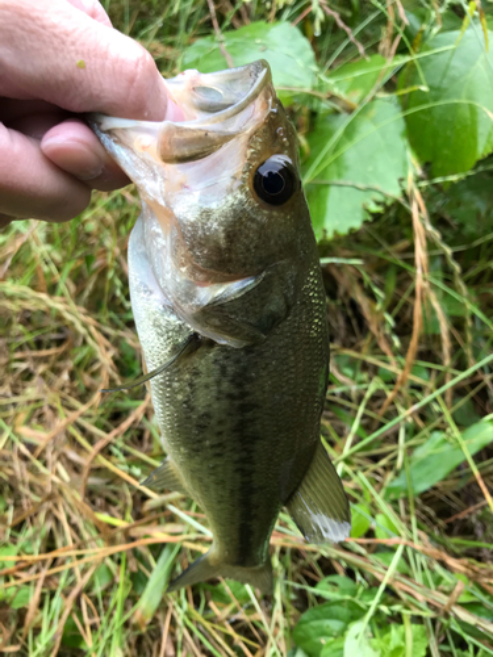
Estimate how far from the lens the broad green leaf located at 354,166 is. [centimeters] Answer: Around 27.1cm.
